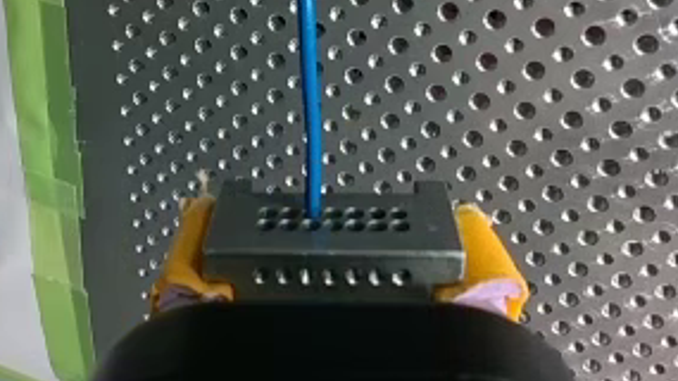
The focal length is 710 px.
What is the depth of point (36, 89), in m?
0.416
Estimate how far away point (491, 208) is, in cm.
35.2
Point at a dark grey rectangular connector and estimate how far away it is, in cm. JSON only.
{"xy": [379, 251], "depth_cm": 11.0}
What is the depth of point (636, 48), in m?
0.293
